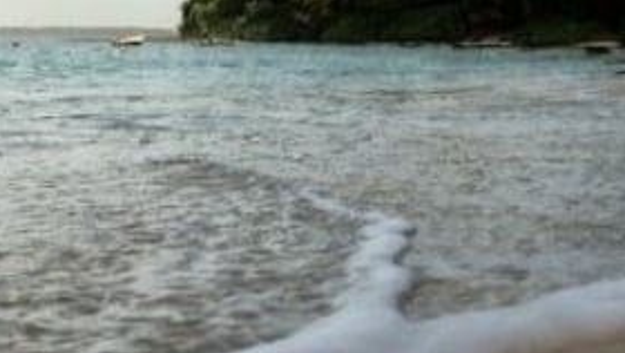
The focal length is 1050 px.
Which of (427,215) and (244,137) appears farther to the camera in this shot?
(244,137)

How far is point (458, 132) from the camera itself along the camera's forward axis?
44.9 feet

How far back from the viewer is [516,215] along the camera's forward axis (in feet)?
22.7

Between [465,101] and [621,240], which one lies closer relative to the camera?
[621,240]

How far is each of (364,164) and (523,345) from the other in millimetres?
6411

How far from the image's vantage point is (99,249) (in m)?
6.11

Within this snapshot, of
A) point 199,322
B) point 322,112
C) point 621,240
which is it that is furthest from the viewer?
point 322,112

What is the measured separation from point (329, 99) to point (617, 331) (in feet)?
63.7

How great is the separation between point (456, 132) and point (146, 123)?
5275 mm

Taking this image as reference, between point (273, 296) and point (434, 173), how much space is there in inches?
185

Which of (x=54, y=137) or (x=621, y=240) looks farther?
(x=54, y=137)

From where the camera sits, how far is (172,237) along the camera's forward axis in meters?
6.51

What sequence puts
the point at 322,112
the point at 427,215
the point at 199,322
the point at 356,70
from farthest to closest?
1. the point at 356,70
2. the point at 322,112
3. the point at 427,215
4. the point at 199,322

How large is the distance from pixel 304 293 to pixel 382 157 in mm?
6057

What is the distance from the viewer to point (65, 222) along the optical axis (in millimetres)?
7080

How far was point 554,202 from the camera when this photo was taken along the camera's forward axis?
743 cm

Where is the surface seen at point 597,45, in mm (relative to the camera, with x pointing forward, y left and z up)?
(68631, -18441, 8505)

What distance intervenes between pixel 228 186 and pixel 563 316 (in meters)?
4.94

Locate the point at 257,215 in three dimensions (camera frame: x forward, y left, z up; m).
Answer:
(7.33, 0.38, -0.27)

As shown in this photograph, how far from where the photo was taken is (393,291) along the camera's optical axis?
4835 millimetres

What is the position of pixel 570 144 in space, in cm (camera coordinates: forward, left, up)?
(1151, -279, 36)

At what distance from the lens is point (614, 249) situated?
5.71 m

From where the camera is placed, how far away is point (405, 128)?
1475cm
